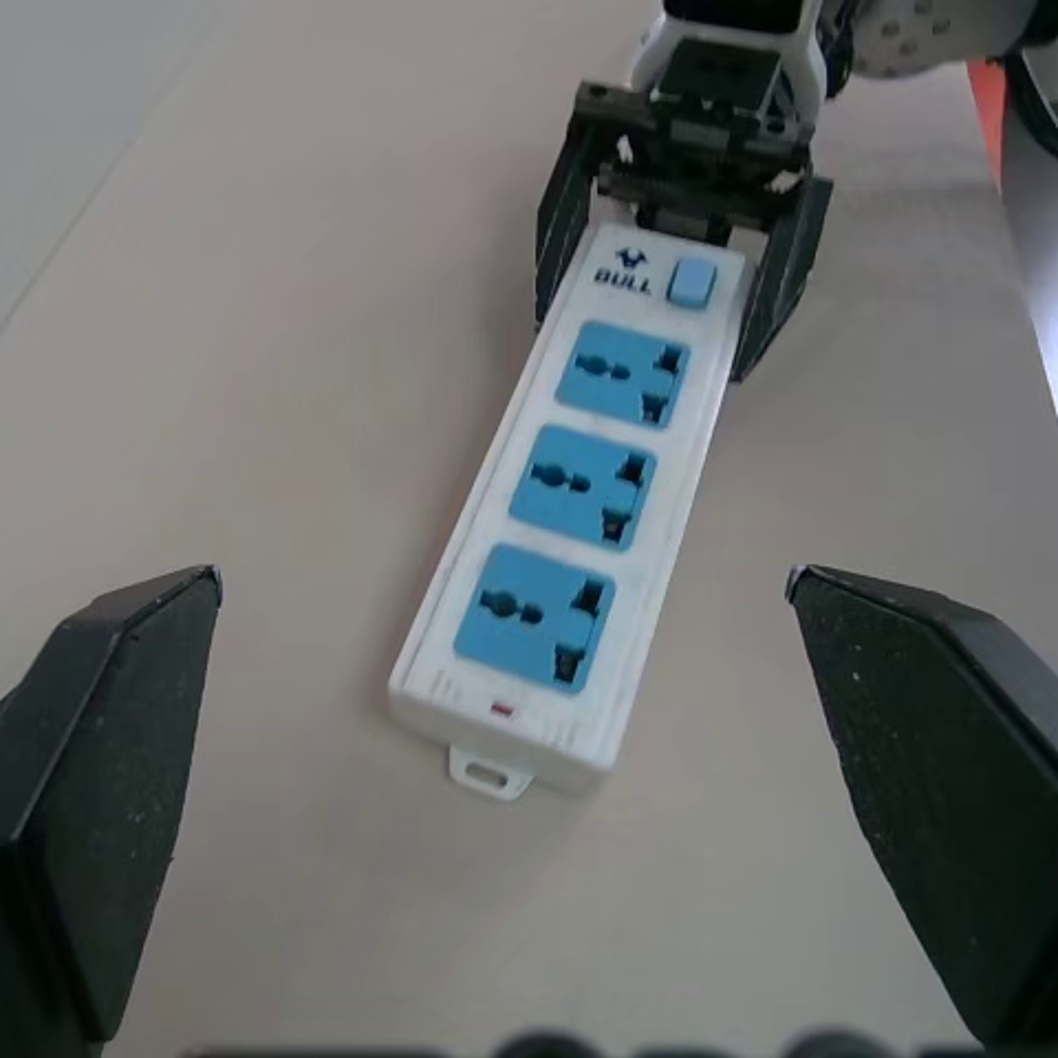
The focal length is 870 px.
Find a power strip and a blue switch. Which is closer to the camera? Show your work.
Power strip: at (525, 649), depth ≈ 21.3 cm
Blue switch: at (693, 281), depth ≈ 26.5 cm
Comparison: 21.3 < 26.5
Answer: power strip
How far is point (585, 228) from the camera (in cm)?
29.0
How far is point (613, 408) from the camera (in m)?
0.249
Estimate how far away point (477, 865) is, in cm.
21.5
